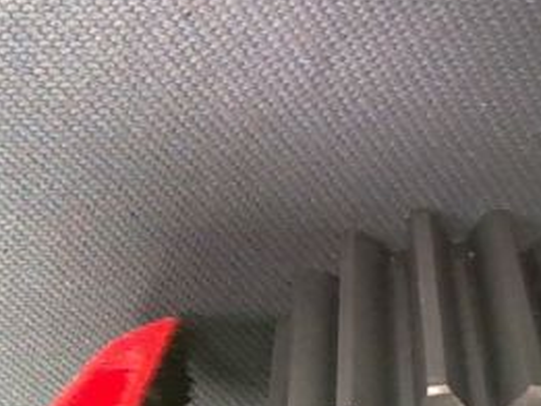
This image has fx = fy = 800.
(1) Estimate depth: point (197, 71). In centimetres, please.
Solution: 7.8 cm
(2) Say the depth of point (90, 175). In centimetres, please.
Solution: 8.7 cm
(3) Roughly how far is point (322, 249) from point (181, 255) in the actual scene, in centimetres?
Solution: 1.6 cm
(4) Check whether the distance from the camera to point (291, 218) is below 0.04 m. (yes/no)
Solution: no
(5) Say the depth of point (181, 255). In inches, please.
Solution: 3.6 in
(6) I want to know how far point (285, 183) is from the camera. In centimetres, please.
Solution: 8.5 cm
